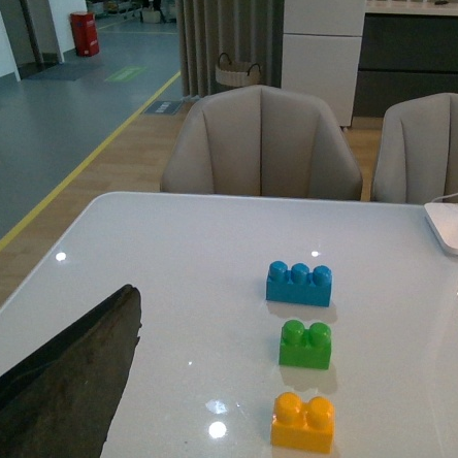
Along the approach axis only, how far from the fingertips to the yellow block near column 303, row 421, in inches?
6.7 in forward.
